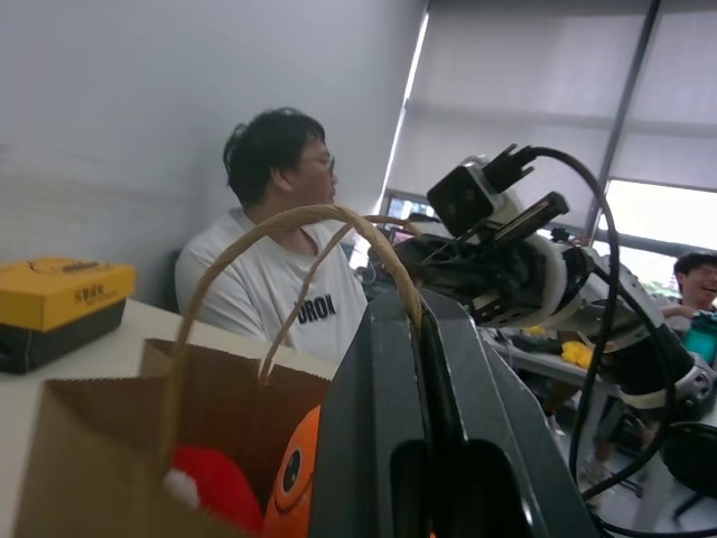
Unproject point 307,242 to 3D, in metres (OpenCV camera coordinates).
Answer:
(-0.112, -0.061, 0.971)

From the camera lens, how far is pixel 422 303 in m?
0.082

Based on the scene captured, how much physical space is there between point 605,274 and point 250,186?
739mm

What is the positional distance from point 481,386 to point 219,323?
0.823 meters

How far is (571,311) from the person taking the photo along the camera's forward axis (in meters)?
0.301

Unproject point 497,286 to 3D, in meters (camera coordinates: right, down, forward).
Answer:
(0.085, 0.010, 0.268)

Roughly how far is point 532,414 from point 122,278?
2.163 ft

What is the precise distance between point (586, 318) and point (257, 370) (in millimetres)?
231

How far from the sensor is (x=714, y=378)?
1.119 feet

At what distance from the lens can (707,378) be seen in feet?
1.105

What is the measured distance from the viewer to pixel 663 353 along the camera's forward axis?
32.7 centimetres

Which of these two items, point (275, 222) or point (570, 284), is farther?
point (570, 284)

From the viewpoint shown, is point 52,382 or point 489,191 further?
point 489,191

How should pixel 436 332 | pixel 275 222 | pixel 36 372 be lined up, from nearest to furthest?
pixel 436 332, pixel 275 222, pixel 36 372

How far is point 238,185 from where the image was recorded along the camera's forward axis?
90.9cm

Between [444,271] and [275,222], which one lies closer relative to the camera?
[275,222]

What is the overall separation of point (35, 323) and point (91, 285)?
8.4cm

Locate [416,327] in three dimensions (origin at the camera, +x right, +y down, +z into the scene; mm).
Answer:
(10, 10, 75)

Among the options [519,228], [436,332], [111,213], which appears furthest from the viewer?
[111,213]

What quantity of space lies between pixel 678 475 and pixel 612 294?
0.175 metres

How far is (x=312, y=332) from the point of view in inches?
35.33

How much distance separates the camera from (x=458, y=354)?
67mm

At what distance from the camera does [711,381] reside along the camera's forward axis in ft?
1.108
